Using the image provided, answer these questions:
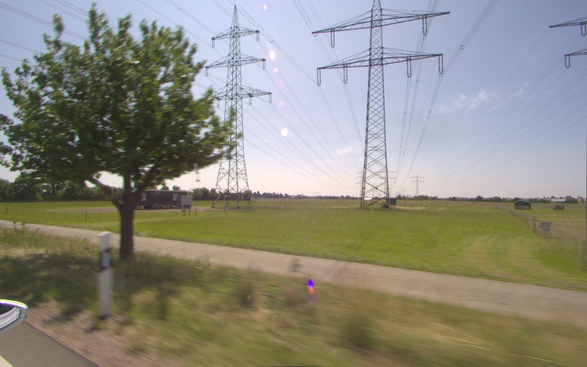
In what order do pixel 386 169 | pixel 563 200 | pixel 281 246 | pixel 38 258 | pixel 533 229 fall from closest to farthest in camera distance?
1. pixel 38 258
2. pixel 281 246
3. pixel 533 229
4. pixel 386 169
5. pixel 563 200

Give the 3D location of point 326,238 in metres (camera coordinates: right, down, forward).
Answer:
(1.80, 2.62, 16.55)

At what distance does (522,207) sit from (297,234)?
80766mm

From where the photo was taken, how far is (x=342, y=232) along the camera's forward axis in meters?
19.1

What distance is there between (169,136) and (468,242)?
15850 millimetres

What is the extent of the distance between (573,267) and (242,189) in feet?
197

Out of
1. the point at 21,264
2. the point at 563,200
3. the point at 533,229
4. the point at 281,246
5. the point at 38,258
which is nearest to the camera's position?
the point at 21,264

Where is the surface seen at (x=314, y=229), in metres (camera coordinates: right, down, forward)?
(1.37, 2.63, 20.48)

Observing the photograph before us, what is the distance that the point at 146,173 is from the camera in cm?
879

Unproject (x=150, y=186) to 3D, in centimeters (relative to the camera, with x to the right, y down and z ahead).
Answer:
(-443, -8, 929)

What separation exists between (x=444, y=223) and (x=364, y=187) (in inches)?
1290

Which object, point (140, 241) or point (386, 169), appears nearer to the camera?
point (140, 241)

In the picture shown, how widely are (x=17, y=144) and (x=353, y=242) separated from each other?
513 inches

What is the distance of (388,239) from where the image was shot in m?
15.5

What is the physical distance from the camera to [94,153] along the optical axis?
24.1ft

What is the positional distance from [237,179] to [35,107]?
182ft

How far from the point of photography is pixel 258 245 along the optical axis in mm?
14251

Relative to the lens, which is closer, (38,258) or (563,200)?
(38,258)

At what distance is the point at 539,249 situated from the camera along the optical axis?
13504 millimetres

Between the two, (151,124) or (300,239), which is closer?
(151,124)

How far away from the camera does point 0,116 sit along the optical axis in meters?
7.11

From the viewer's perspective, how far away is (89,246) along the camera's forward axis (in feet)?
37.1

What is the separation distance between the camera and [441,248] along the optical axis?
46.6 feet
